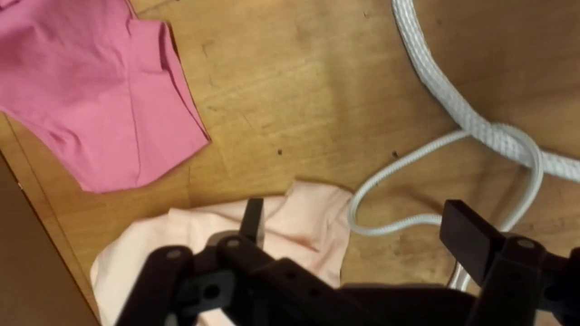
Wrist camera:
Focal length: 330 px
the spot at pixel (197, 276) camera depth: 10.8 cm.
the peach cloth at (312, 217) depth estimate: 27.6 cm.
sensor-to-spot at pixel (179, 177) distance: 31.5 cm.
